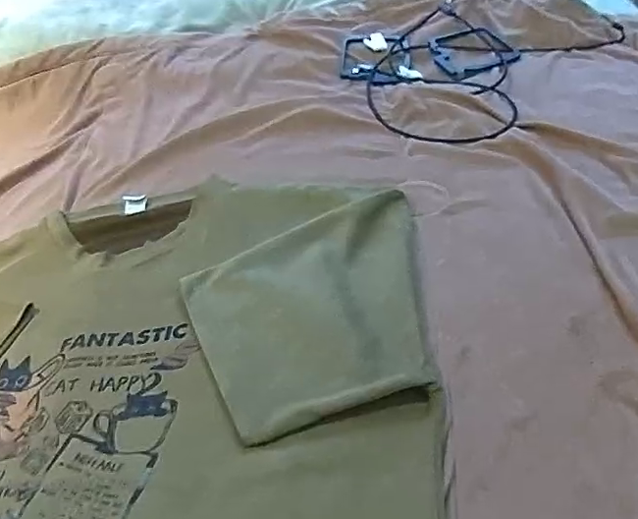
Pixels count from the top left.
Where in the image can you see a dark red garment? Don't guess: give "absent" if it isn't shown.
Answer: absent
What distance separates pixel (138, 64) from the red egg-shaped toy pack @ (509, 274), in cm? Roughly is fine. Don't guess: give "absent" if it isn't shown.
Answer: absent
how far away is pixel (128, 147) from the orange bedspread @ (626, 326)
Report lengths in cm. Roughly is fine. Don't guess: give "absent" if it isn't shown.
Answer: About 64 centimeters.
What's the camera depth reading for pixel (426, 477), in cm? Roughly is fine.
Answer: About 38 centimeters.
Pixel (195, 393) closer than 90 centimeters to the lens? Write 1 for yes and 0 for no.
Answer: 1
